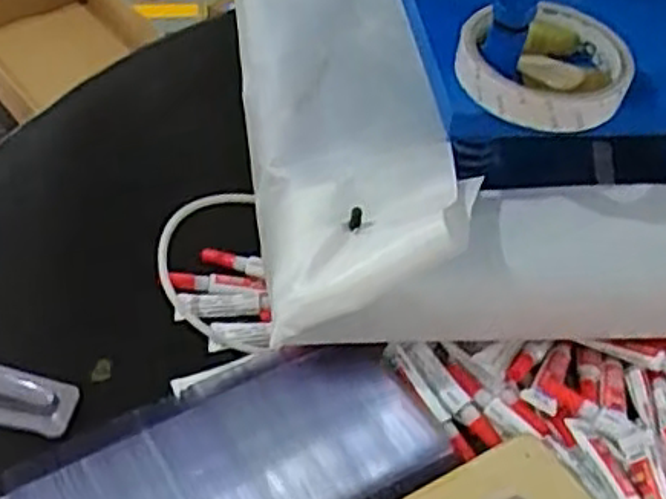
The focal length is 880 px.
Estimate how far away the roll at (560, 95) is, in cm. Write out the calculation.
Endpoints: (454, 68), (635, 68)
True size ≈ 9.6 cm
Apparent size = 635 − 454 = 181 px
Distance from the camera = focal length × true size / apparent size = 880 × 9.6 / 181 = 46.7 cm
